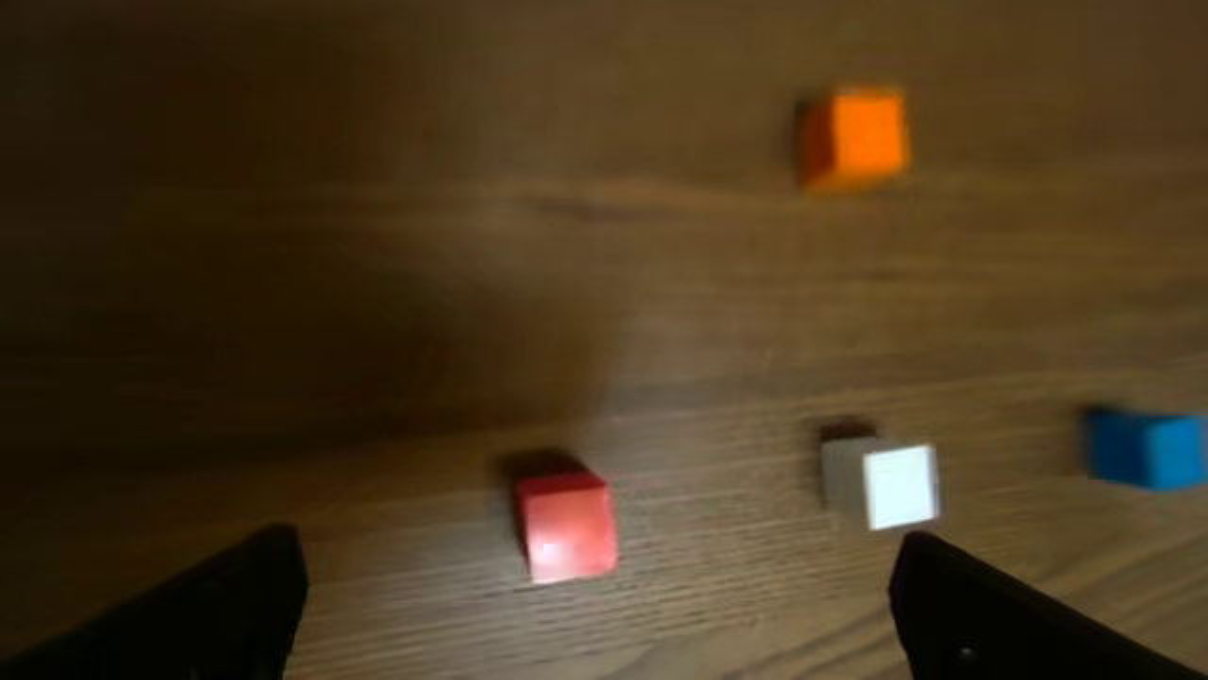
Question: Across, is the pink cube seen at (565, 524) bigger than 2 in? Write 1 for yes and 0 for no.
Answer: 0

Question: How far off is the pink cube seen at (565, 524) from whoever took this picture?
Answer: 18.2 cm.

